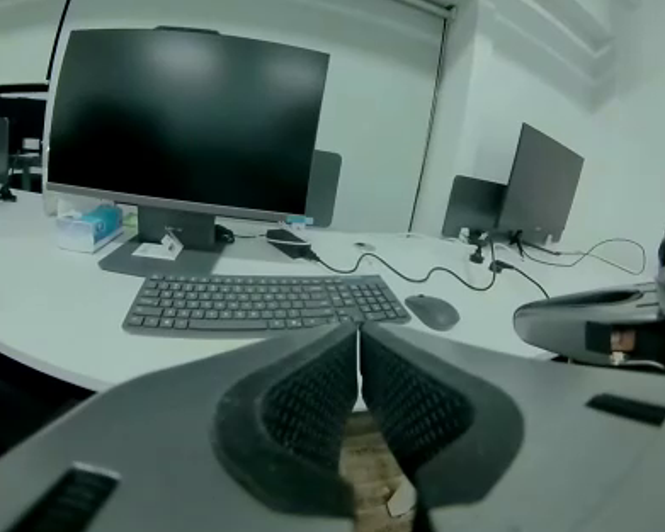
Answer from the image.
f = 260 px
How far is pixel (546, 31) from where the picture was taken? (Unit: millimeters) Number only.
632
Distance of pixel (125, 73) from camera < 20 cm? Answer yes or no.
No
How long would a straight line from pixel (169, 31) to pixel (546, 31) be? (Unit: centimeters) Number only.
151.1
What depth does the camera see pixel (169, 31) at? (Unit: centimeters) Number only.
28.9
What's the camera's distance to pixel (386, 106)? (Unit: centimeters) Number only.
88.9
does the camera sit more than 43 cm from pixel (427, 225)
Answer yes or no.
Yes
